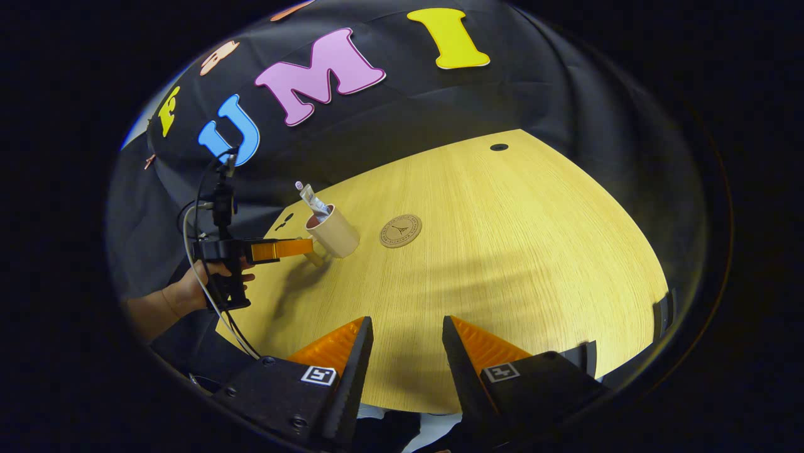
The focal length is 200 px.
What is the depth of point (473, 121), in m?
0.52
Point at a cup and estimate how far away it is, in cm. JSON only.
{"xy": [333, 231], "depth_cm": 38.1}
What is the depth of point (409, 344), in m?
0.21
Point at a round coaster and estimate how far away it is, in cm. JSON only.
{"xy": [400, 230], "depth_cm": 39.3}
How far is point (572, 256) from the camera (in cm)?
19.4
